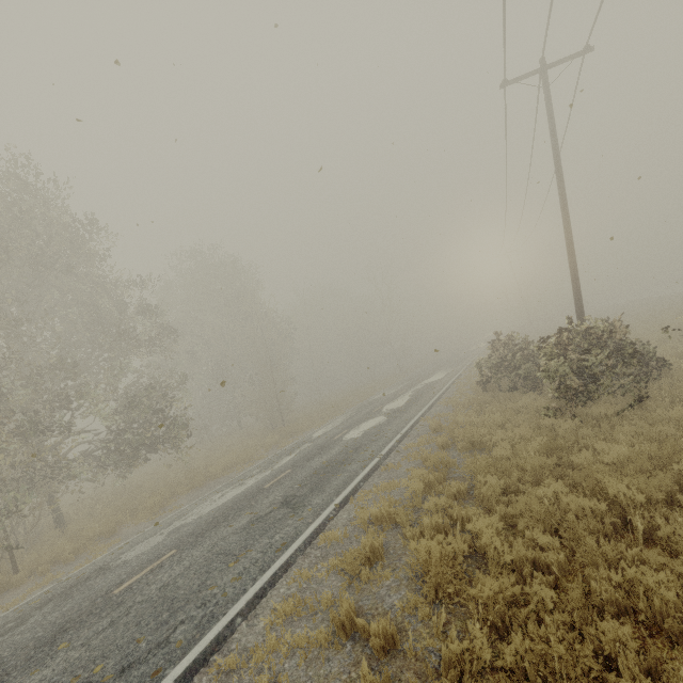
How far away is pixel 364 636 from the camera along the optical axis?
455cm

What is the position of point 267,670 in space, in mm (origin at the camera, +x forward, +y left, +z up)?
(4504, 978, -4342)

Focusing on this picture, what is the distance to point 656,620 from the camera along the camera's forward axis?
12.4 feet

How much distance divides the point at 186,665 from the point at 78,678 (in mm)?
1767

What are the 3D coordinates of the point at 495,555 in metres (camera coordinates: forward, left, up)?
(5.01, -2.26, -3.14)

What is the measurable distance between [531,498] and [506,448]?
3036mm

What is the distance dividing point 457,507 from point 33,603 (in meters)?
10.4

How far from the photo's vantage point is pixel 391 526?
7117 millimetres

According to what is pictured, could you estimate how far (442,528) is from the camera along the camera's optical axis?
20.2ft

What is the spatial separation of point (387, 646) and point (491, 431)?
7486mm

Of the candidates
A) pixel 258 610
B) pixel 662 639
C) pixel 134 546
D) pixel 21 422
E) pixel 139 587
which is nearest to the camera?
pixel 662 639

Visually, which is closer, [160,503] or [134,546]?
[134,546]

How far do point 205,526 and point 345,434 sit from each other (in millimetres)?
7888

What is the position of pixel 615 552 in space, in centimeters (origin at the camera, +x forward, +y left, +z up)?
(451, -362, -278)

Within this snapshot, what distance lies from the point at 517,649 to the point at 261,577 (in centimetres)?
459

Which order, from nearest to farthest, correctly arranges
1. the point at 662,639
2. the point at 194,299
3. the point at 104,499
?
the point at 662,639 → the point at 104,499 → the point at 194,299

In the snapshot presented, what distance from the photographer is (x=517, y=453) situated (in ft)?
29.0

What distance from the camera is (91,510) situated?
1670 centimetres

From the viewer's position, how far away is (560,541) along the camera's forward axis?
5.52 metres

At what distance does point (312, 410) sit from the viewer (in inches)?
1299

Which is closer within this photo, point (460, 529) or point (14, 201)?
point (460, 529)

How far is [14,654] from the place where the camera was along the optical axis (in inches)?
243

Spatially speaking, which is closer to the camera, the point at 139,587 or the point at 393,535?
the point at 393,535
